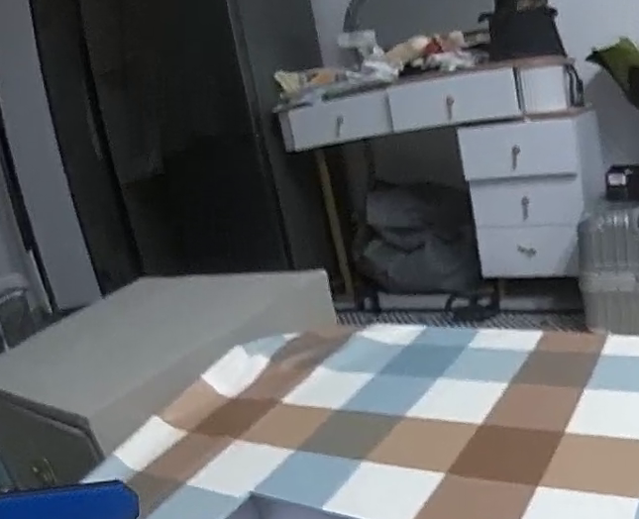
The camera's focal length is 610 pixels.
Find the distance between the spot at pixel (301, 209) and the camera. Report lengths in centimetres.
219.7
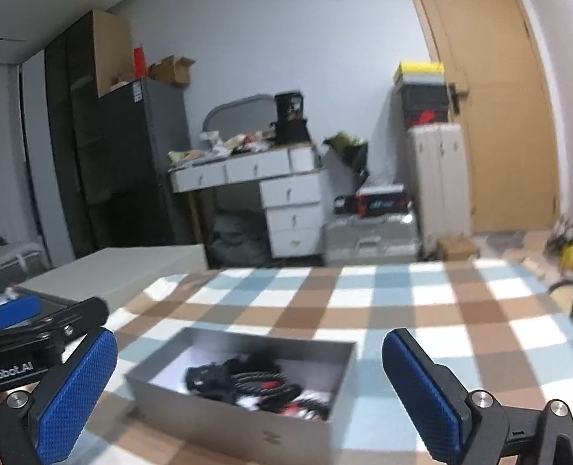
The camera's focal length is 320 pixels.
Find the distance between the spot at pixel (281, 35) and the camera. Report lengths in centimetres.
196.3
